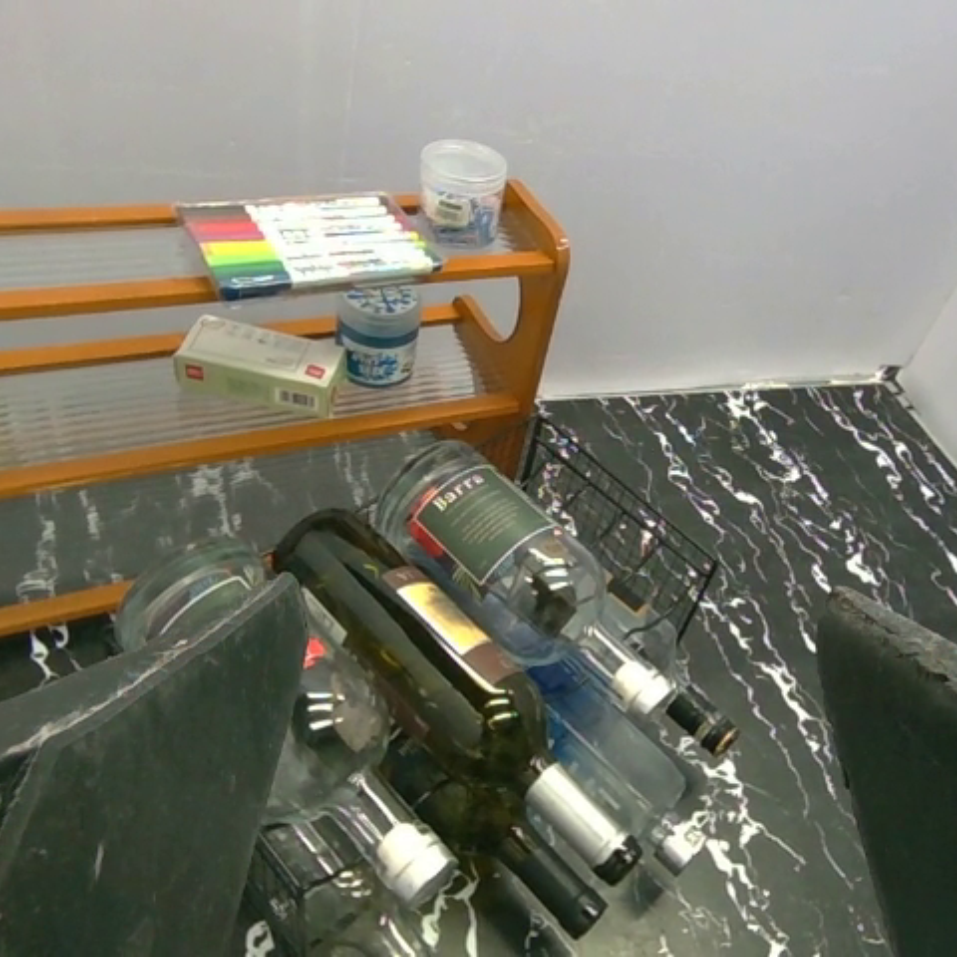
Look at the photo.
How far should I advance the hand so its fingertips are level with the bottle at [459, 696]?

Projected onto the approach axis, the distance from the fingertips to the bottle at [459, 696] comes to 5.6 in.

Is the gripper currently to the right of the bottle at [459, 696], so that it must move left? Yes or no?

Yes

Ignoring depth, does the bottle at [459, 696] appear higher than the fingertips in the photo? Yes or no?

No.

